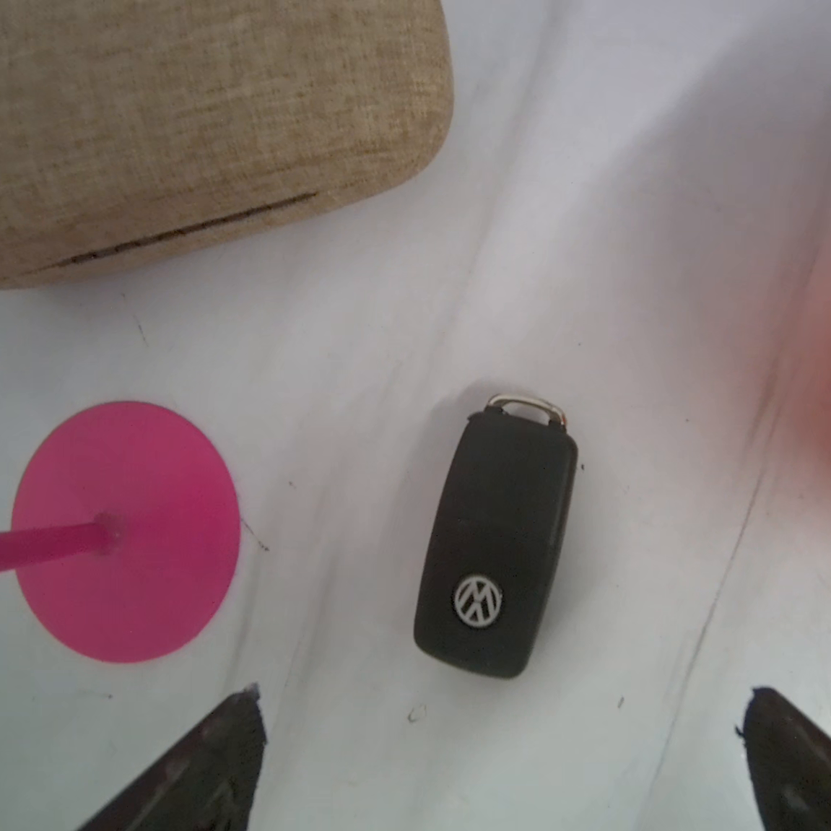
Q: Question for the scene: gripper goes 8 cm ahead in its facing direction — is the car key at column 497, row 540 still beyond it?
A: Nope.
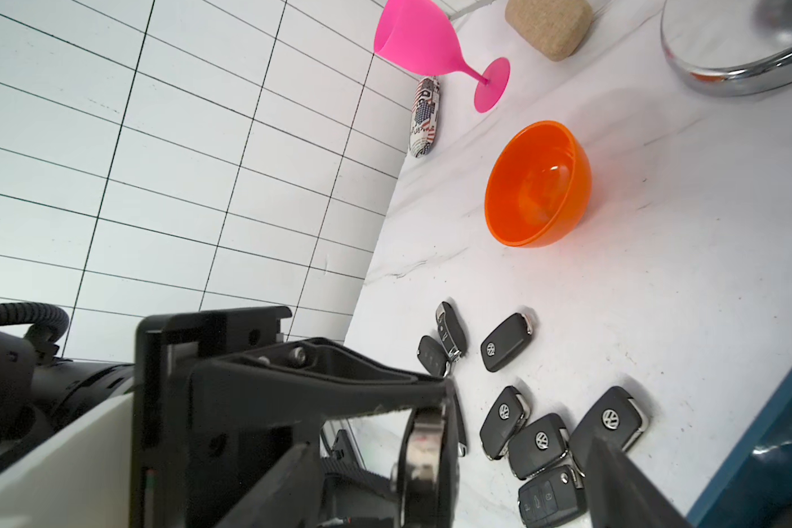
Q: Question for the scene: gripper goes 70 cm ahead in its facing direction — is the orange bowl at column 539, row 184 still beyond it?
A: Nope.
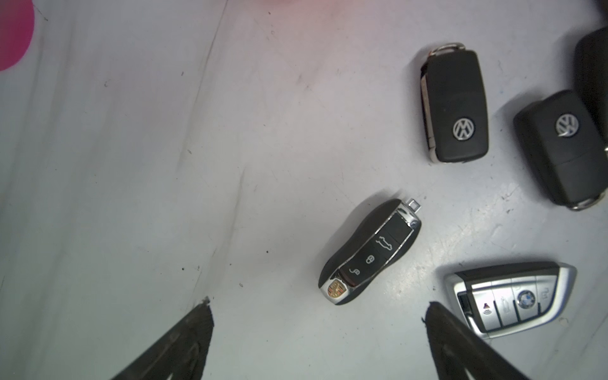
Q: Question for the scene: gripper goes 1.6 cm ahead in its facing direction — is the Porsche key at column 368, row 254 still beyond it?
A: Yep.
